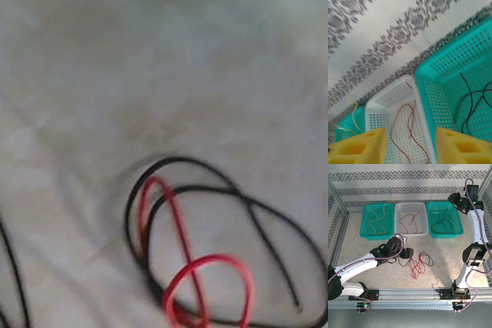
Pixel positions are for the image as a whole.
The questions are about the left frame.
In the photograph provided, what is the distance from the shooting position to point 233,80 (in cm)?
33.9

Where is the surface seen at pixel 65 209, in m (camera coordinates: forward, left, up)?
(0.272, 0.044, -0.021)

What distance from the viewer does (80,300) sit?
0.260 metres

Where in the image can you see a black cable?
[274, 254]

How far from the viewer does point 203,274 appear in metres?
0.289

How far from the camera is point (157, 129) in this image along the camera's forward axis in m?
0.307

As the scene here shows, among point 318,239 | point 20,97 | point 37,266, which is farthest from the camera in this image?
point 318,239

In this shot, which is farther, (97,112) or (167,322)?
(97,112)

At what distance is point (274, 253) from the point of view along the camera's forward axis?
310 mm

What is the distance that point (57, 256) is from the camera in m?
0.263

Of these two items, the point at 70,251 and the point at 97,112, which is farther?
the point at 97,112

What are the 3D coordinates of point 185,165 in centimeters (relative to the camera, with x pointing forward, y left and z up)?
(30.6, -1.1, -0.1)

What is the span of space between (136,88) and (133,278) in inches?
3.88

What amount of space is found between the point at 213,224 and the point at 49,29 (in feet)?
0.415

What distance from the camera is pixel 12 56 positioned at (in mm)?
286

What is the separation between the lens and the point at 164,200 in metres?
0.293

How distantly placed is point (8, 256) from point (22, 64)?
0.302 feet

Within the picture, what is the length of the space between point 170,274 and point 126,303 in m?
0.027
